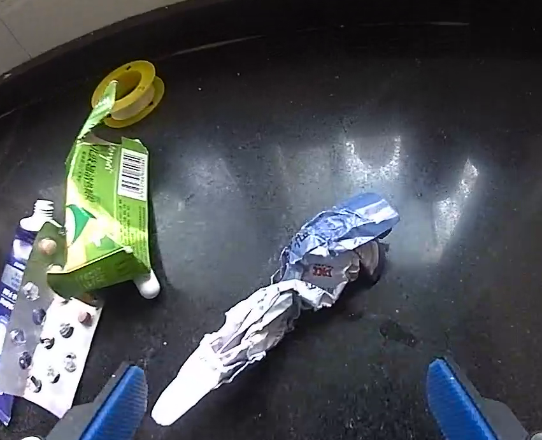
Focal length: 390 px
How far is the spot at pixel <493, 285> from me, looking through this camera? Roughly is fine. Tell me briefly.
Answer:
7 inches, roughly.
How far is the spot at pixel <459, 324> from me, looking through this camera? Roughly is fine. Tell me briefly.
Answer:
7 inches, roughly.
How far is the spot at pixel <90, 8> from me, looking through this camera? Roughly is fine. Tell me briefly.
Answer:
11 inches, roughly.
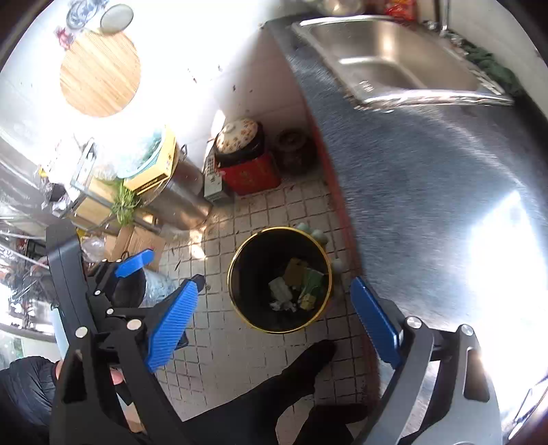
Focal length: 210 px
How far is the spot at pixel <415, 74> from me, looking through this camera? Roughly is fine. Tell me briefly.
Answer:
16 inches, roughly.
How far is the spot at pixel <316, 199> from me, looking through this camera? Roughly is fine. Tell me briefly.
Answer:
42 inches, roughly.
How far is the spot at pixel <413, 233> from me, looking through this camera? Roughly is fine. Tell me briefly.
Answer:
6 inches, roughly.
